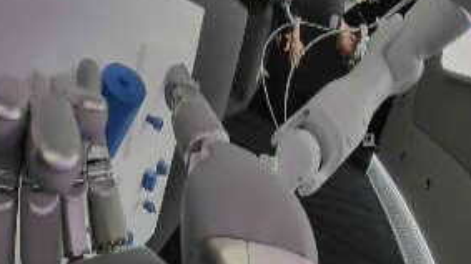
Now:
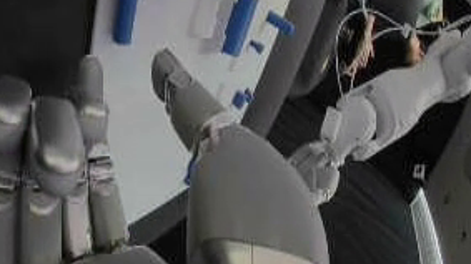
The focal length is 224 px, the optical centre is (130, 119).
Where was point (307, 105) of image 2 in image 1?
[247, 116]
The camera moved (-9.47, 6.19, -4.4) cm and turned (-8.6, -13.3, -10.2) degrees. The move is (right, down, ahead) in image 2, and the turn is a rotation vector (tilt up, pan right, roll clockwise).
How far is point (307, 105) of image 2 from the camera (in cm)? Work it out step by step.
Match in image 1: (247, 116)
Lens distortion: too large to triangulate
Estimated depth ≈ 220.7 cm
